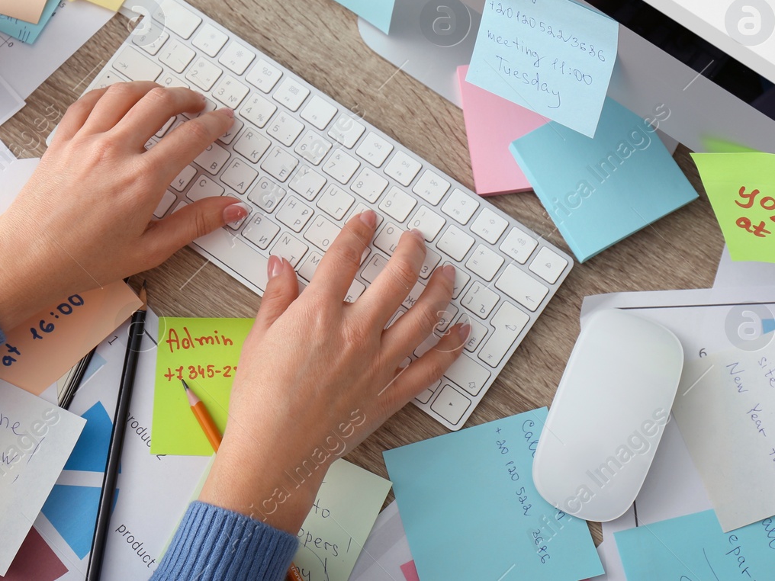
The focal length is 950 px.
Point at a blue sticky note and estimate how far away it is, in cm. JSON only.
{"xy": [602, 178], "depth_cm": 52.9}
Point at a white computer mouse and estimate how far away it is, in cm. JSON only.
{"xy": [607, 415], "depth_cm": 48.8}
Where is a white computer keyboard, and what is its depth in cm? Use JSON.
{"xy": [335, 184], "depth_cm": 52.4}
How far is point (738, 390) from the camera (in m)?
0.512
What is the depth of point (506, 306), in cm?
50.8
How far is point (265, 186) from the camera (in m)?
0.526
